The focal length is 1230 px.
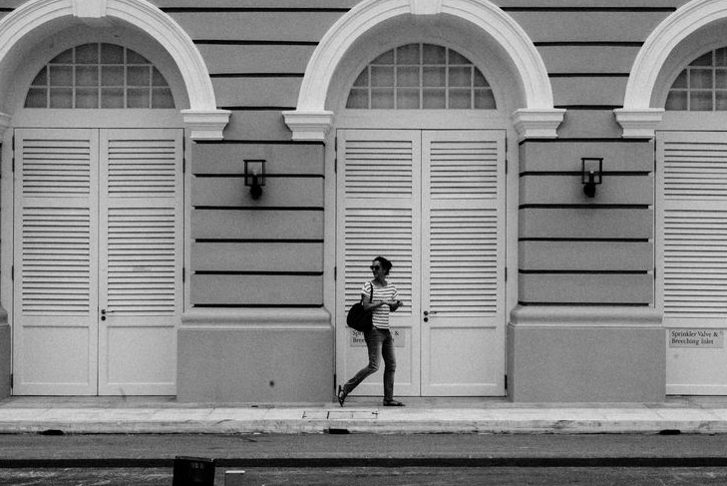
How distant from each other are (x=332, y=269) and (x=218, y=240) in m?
1.64

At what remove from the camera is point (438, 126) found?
16.7m

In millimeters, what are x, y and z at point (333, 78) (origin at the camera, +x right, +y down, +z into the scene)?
(-396, -2193, 16401)

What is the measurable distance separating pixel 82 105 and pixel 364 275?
4.49 meters

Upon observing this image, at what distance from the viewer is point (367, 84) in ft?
55.3

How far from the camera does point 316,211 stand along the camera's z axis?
53.1ft

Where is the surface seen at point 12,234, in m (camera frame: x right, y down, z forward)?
(-4.74, -0.12, 16.86)

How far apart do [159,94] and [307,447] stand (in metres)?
5.95

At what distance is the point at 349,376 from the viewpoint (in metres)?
17.0

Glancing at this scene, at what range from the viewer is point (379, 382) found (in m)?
17.0

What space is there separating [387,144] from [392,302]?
2.29m

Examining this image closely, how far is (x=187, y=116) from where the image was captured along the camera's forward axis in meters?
16.1

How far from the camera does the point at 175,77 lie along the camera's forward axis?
16654 millimetres

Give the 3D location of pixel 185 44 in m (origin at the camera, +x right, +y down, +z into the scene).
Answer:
(-2.31, -2.58, 16.11)

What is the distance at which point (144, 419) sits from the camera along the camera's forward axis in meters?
14.8

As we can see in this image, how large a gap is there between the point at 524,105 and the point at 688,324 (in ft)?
12.5

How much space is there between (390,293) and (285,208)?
179cm

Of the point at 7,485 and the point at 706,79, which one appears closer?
the point at 7,485

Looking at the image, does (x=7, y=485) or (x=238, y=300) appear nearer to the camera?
(x=7, y=485)

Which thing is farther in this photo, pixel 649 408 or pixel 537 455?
pixel 649 408

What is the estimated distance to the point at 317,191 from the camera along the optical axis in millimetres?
16182
